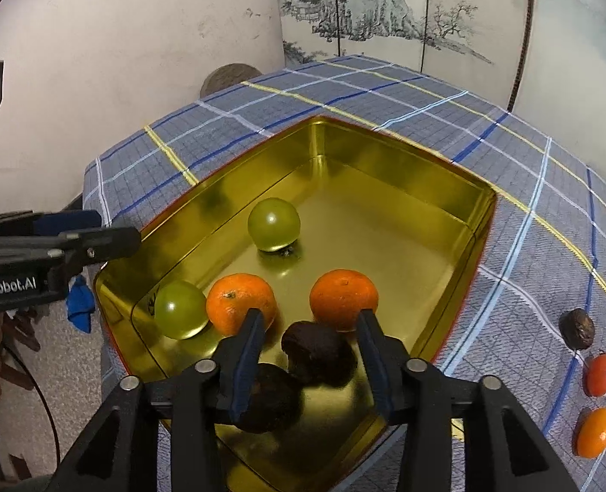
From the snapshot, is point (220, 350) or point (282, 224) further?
point (282, 224)

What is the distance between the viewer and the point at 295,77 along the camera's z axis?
1.502 ft

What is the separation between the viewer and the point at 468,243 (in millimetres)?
181

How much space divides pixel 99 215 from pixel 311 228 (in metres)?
0.171

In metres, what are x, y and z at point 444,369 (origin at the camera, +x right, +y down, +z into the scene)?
(0.084, 0.074, 0.128)

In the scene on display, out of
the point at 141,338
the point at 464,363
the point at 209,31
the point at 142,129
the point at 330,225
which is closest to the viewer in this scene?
the point at 464,363

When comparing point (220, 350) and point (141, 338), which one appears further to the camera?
point (141, 338)

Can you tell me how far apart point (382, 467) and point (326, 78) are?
1.858ft

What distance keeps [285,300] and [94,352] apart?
1097 millimetres

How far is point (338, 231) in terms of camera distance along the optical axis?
19.9 cm

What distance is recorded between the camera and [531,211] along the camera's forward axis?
0.648 ft

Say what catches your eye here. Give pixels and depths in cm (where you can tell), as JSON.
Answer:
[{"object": "gold tin", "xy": [391, 164], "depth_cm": 20.9}, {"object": "dark fruit", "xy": [576, 329]}]

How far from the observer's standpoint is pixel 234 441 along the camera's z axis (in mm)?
114

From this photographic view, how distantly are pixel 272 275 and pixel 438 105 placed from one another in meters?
0.390

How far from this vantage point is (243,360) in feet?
0.258

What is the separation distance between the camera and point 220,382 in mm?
69

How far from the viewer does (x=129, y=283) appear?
0.513 ft

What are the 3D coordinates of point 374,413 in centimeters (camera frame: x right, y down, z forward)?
(3.9, 9.2, 12.0)
